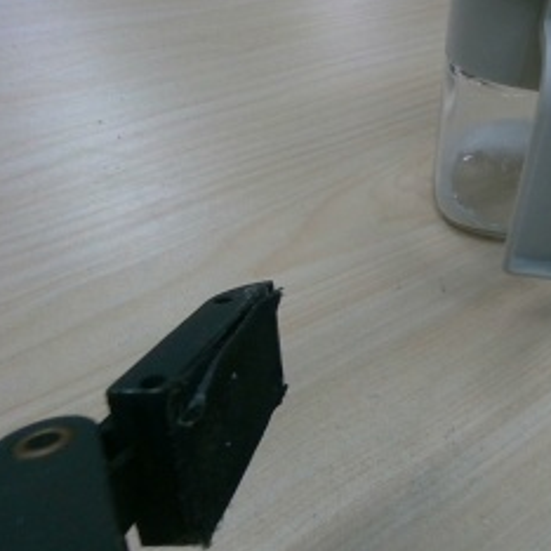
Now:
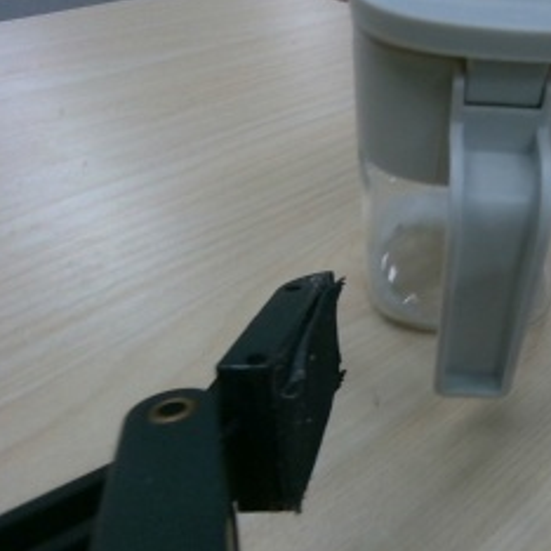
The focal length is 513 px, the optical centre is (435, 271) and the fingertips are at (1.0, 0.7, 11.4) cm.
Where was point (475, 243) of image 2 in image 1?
out of view
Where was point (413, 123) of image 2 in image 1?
[504, 26]
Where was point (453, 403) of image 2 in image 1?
[511, 294]
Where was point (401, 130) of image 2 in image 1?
[492, 33]
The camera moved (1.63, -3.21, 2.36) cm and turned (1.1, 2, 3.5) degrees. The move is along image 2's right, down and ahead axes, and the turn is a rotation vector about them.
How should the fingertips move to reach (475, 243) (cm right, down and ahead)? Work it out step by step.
Same point in image 1: out of view, so can't triangulate
Estimated depth ≈ 10.8 cm
Right of the camera = (x − centre x) × depth ÷ focal length = (475 − 435) × 10.8 ÷ 513 = 0.8 cm
Down from the camera = (y − centre y) × depth ÷ focal length = (243 − 271) × 10.8 ÷ 513 = -0.6 cm
From the fingertips = (right, down, depth) − fingertips = (0.8, -0.6, 10.8) − (1.0, 0.7, 11.4) = (-0.2, -1.3, -0.6) cm
Is that point where the fingertips would close? maybe
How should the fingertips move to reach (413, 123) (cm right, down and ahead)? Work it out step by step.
Same point in image 1: (504, 26)
Lens distortion: small
Corrected for the turn = (504, 26) rotated by (-1.1, -2, -3.5) degrees = (471, 36)
Shift in y = 36 − 123 = -87 px
Pixels from centre = 36 − 271 = -235 px
Depth = (focal length × move down − pixels from centre × move ahead) ÷ shift = (513 × (-3.21) − (-235) × 2.36) ÷ (-87) = (-1646.73 − (-554.6)) ÷ (-87) = -1092.13 ÷ (-87) = 12.6 cm
Right of the camera = (x − centre x) × depth ÷ focal length = (413 − 435) × 12.6 ÷ 513 = -0.5 cm
Down from the camera = (y − centre y) × depth ÷ focal length = (123 − 271) × 12.6 ÷ 513 = -3.6 cm
From the fingertips = (right, down, depth) − fingertips = (-0.5, -3.6, 12.6) − (1.0, 0.7, 11.4) = (-1.5, -4.3, 1.2) cm
Is that point where the fingertips would close? no
